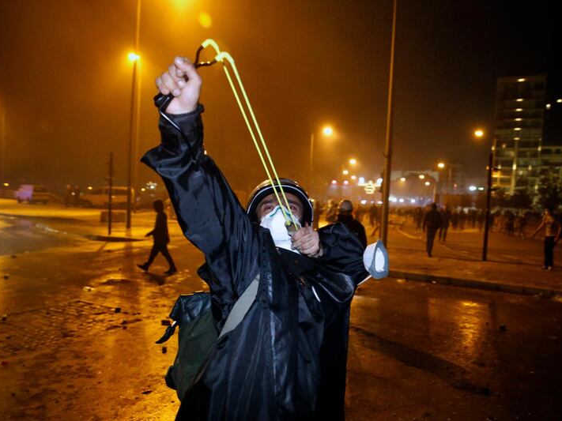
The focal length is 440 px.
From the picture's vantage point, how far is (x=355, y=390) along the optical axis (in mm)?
4510

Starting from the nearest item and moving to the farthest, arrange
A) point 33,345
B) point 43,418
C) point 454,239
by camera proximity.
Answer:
1. point 43,418
2. point 33,345
3. point 454,239

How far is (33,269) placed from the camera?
1077cm

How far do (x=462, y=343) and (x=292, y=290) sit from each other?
5.45m

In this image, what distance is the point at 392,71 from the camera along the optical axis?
14.2 m

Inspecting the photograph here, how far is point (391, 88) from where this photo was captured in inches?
564

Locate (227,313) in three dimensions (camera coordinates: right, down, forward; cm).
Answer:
(-20, 38, 161)

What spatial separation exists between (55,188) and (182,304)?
67725 millimetres

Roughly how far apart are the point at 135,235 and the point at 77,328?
508 inches

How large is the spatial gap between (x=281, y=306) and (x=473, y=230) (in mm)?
34996

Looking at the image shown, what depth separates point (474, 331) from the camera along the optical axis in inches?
268

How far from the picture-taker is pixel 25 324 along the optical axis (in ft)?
20.9

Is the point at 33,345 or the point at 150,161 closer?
the point at 150,161

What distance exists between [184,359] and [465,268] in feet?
39.8

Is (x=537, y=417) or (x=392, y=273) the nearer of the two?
(x=537, y=417)

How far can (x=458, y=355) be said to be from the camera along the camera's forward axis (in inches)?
224

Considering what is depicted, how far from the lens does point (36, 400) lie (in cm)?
409

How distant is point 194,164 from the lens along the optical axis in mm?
1453

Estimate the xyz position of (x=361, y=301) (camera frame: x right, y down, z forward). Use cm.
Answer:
(159, 179, 861)

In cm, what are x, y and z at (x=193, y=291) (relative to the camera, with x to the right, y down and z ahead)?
(-182, 167, 903)

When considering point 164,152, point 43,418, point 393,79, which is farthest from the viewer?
point 393,79

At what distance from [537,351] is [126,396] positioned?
5320 mm

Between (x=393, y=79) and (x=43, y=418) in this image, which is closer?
(x=43, y=418)
